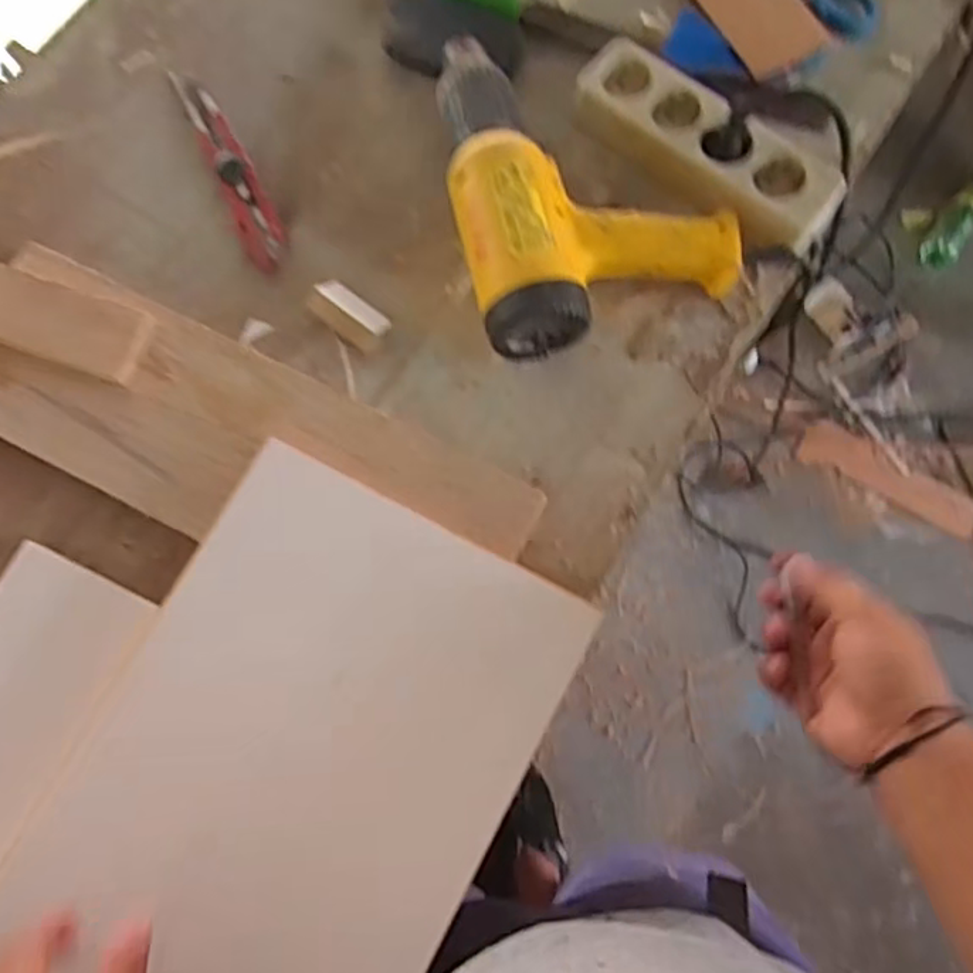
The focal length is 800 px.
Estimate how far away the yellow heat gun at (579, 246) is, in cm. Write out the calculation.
Edges: (497, 66), (499, 355)
Actual span across the line of sight ≈ 20.6 cm
Span in pixels = √((499 - 497)² + (355 - 66)²) = 289 px
Distance = focal length · actual span / span in pixels = 800 · 20.6 / 289 = 57.0 cm
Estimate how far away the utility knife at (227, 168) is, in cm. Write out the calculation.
Edges: (184, 76), (272, 273)
Actual span across the line of sight ≈ 16.3 cm
Span in pixels = √((272 - 184)² + (273 - 76)²) = 216 px
Distance = focal length · actual span / span in pixels = 800 · 16.3 / 216 = 60.4 cm
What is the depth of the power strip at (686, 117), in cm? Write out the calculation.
Edges: (579, 71), (826, 230)
Actual span across the line of sight ≈ 21.2 cm
Span in pixels = √((826 - 579)² + (230 - 71)²) = 294 px
Distance = focal length · actual span / span in pixels = 800 · 21.2 / 294 = 57.7 cm
